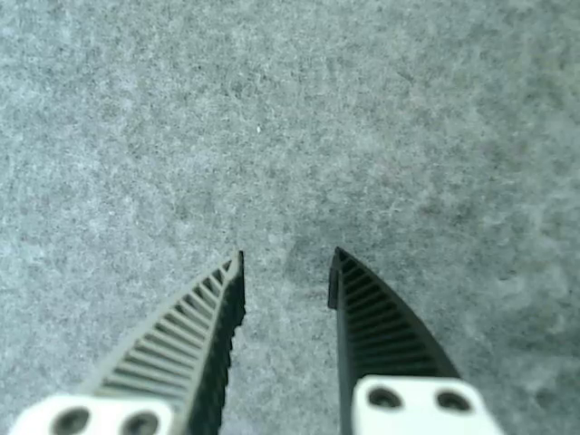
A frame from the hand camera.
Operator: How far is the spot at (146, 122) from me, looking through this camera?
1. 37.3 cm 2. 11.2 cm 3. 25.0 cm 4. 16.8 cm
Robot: 4
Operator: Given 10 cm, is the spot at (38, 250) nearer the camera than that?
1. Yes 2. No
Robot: 2
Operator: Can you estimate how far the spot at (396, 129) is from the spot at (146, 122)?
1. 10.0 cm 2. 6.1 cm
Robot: 1
